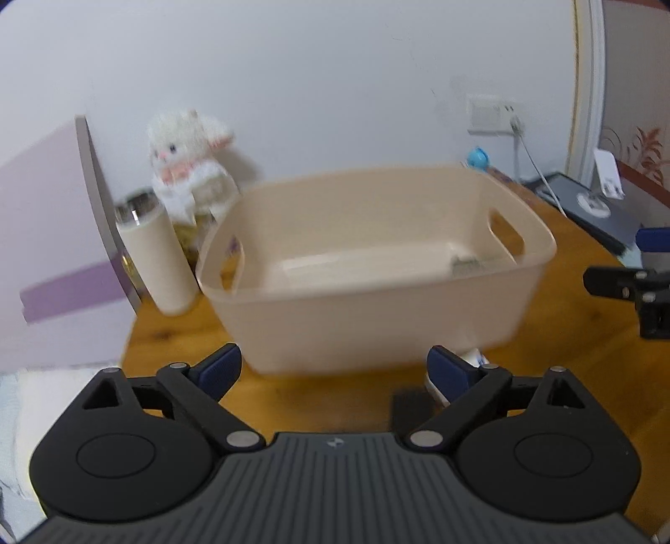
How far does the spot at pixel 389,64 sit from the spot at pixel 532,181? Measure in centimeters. 46.3
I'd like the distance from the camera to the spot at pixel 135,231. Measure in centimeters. 28.7
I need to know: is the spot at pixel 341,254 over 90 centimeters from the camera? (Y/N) N
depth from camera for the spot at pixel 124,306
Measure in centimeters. 54.2
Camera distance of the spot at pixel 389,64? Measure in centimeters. 49.3
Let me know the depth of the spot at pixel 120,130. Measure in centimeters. 44.9
